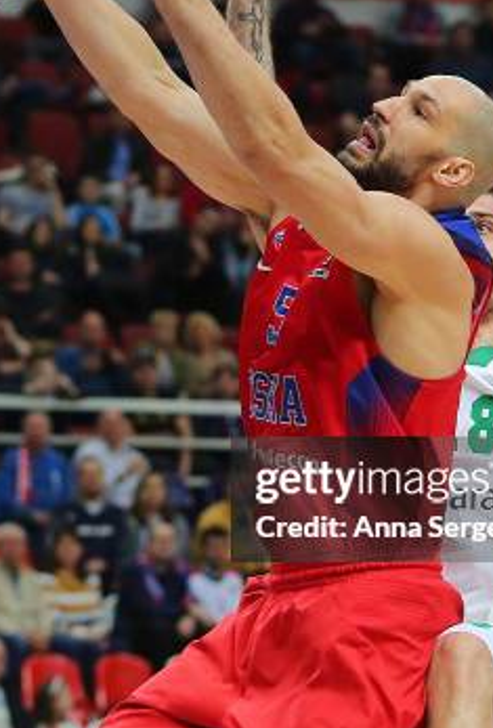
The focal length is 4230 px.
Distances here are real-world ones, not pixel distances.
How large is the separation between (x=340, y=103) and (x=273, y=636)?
22.3 meters

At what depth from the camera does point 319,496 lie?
31.2 feet

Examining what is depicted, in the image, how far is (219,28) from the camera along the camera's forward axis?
9.00m

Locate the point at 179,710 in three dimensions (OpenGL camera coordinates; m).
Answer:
(-0.15, -0.79, -9.67)

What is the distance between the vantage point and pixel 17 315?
25.9m

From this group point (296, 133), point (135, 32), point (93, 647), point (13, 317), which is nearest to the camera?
point (296, 133)

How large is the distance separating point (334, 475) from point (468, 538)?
1388 mm

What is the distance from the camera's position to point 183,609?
22470 millimetres

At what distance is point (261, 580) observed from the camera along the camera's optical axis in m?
9.95

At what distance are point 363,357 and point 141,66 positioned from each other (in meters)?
1.44

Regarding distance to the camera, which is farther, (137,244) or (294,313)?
(137,244)

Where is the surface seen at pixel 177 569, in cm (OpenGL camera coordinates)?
(-37, -110, -2260)

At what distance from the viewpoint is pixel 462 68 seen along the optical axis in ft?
106

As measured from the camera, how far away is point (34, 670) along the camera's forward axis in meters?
21.2

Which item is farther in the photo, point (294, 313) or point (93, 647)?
point (93, 647)

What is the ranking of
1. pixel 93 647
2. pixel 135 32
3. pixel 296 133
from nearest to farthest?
pixel 296 133 → pixel 135 32 → pixel 93 647

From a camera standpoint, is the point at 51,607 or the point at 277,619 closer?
the point at 277,619

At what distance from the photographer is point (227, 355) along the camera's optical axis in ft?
86.5

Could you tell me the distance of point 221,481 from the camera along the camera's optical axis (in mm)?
24731

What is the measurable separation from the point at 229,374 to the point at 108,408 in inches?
74.9

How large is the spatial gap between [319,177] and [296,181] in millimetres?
52

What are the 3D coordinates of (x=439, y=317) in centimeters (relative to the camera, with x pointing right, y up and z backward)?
(43, 10, -944)

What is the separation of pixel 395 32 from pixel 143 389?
9652 millimetres
